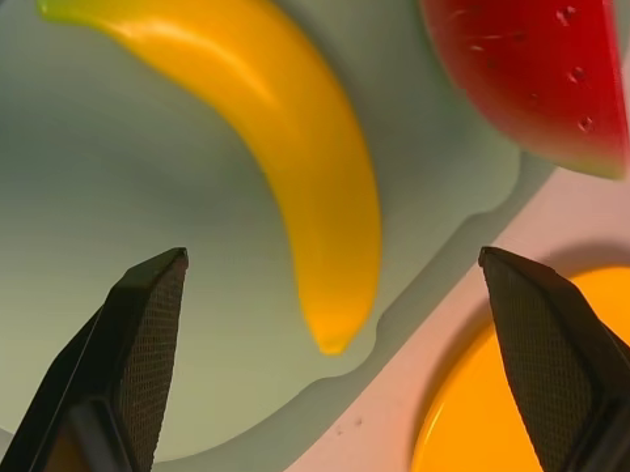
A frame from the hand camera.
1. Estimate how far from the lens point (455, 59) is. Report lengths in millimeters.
around 193 millimeters
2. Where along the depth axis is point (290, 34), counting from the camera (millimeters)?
around 175 millimeters
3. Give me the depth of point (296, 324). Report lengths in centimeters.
around 22 centimeters
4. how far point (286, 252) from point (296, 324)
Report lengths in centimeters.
around 3 centimeters
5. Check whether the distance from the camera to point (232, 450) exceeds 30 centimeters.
nope
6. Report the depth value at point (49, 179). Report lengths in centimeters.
around 17 centimeters
